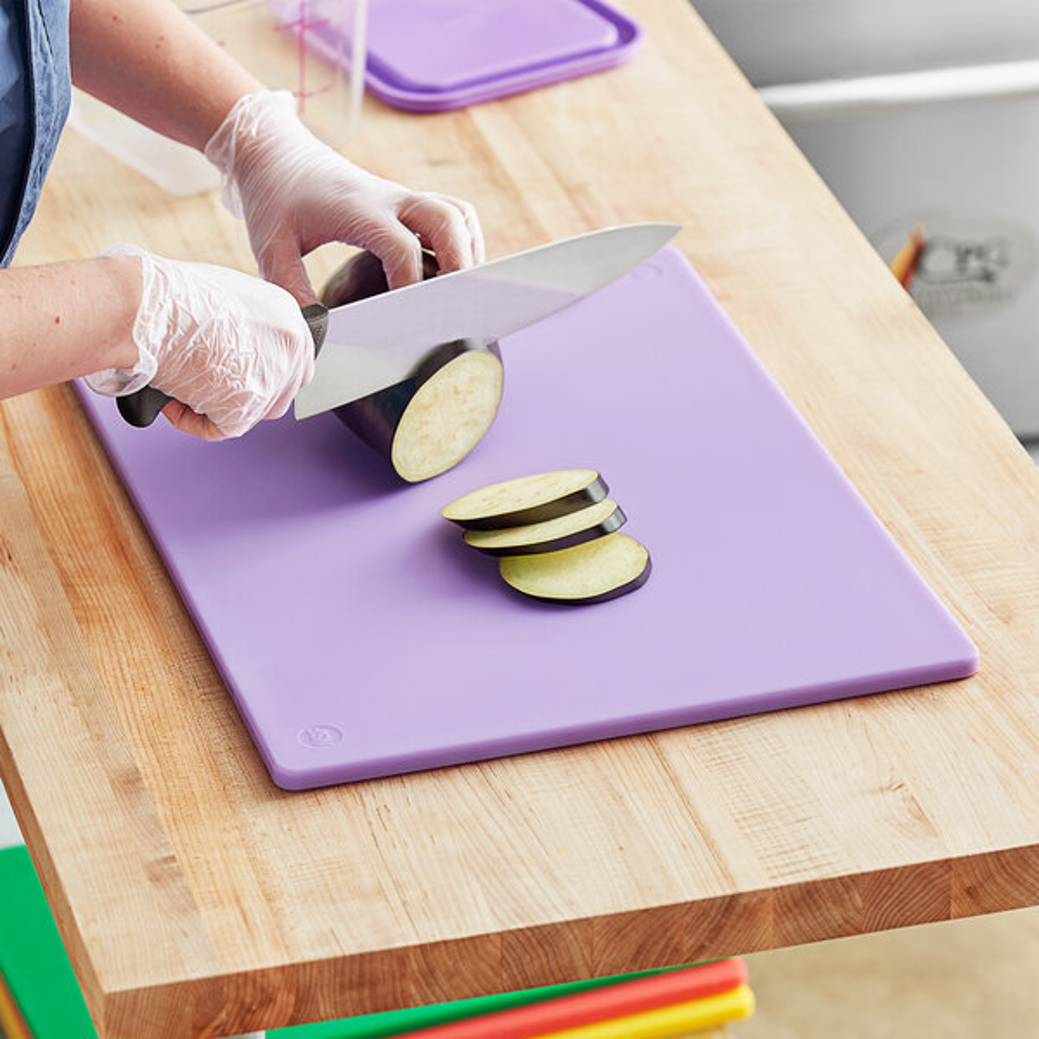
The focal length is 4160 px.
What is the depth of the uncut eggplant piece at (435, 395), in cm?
233.7
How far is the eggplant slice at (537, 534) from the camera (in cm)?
225.4
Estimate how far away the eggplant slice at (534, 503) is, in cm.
227.3
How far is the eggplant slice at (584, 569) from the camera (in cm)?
226.1
